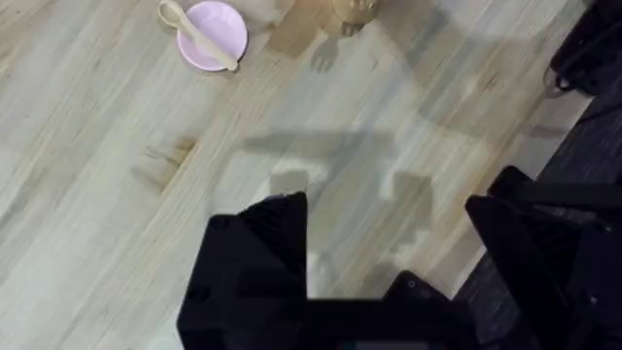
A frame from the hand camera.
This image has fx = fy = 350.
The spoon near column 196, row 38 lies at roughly 40.8 centimeters from the camera.
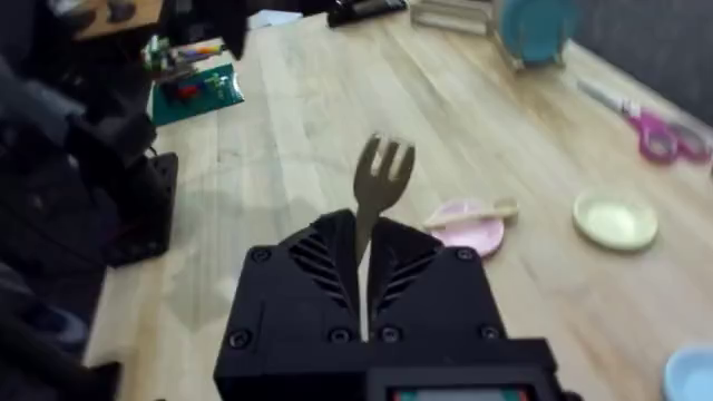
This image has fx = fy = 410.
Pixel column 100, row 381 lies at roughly 37.6 centimeters from the camera.
